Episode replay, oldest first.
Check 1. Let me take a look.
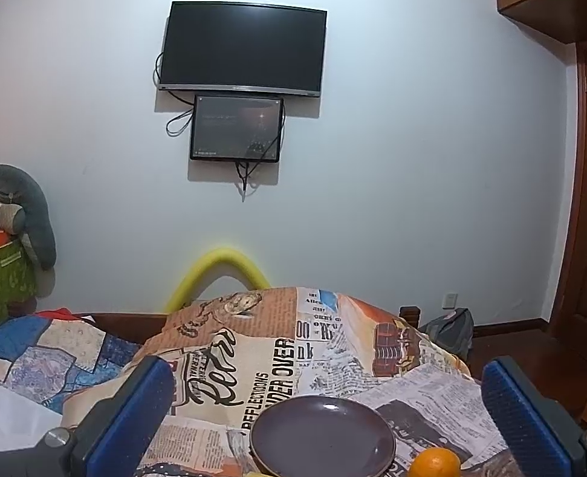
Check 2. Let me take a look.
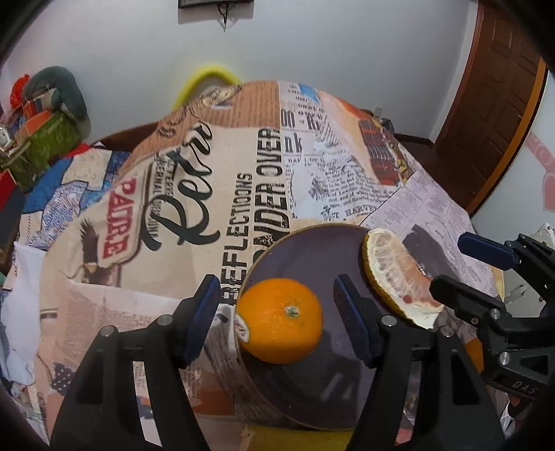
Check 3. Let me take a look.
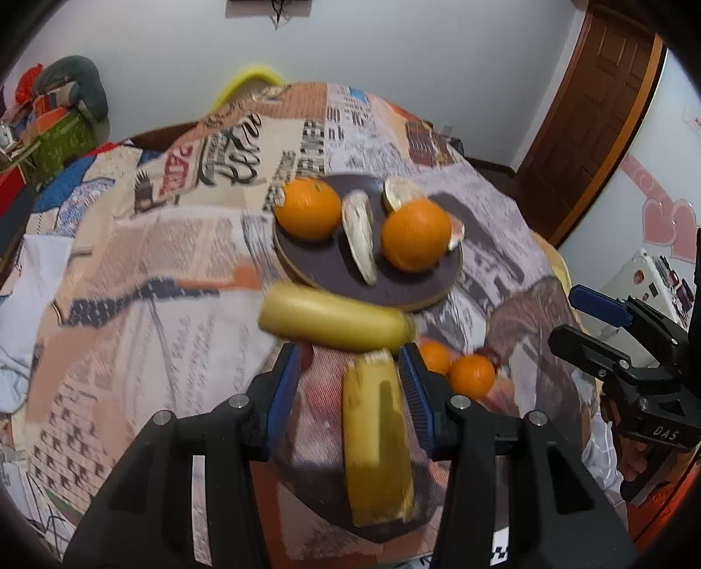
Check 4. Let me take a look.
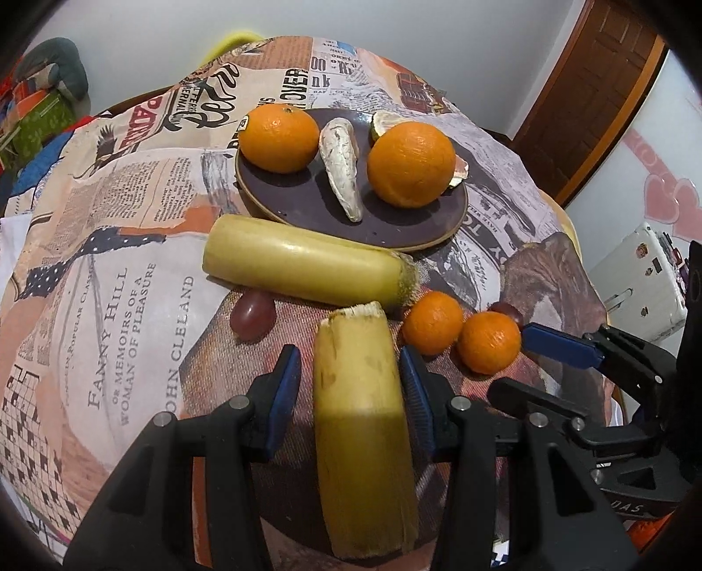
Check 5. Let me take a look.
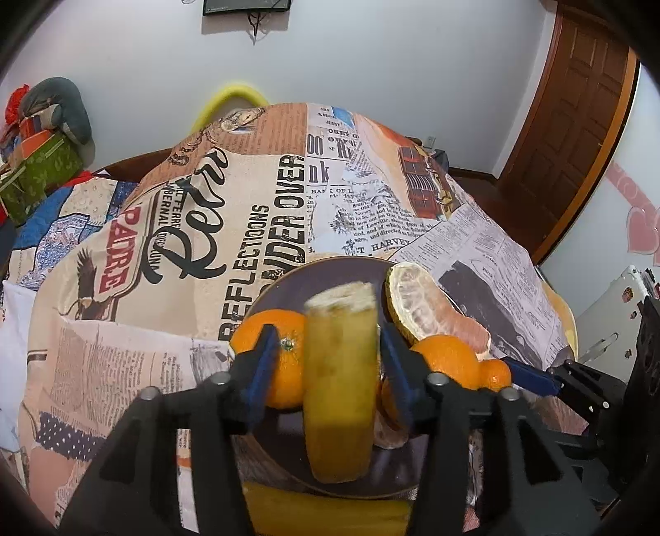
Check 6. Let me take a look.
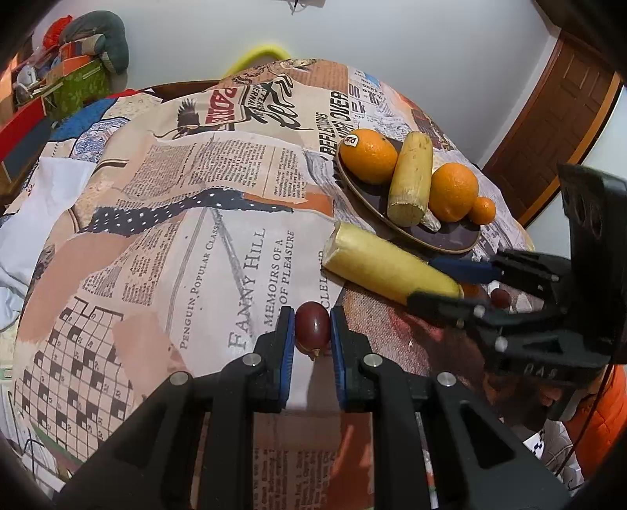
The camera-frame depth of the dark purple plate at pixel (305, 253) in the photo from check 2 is nineteen centimetres.
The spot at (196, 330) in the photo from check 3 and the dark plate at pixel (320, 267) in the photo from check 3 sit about twelve centimetres from each other.
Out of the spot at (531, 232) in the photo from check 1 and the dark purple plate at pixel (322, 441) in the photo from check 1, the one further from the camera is the spot at (531, 232) in the photo from check 1.
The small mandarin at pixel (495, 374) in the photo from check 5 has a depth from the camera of fourteen centimetres.
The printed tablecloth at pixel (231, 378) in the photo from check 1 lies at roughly sixty-five centimetres from the camera.
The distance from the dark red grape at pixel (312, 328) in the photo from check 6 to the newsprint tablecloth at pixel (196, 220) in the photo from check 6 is eleven centimetres.
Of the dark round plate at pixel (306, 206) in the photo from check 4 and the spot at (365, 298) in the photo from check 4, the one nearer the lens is the spot at (365, 298) in the photo from check 4.
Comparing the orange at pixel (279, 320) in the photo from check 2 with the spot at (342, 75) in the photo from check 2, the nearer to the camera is the orange at pixel (279, 320) in the photo from check 2.
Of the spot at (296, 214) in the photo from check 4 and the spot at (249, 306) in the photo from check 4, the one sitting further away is the spot at (296, 214) in the photo from check 4.
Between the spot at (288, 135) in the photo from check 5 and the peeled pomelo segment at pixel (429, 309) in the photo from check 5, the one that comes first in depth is the peeled pomelo segment at pixel (429, 309) in the photo from check 5.
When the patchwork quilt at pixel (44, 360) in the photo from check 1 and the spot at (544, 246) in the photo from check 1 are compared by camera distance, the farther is the spot at (544, 246) in the photo from check 1.
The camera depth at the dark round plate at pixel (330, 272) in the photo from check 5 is twenty-one centimetres.
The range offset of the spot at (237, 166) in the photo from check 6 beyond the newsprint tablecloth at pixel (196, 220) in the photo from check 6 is five centimetres.
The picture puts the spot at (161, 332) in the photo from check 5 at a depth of sixteen centimetres.
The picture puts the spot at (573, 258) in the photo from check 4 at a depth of twenty-six centimetres.
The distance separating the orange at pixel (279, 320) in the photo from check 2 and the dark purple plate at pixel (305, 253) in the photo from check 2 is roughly eight centimetres.
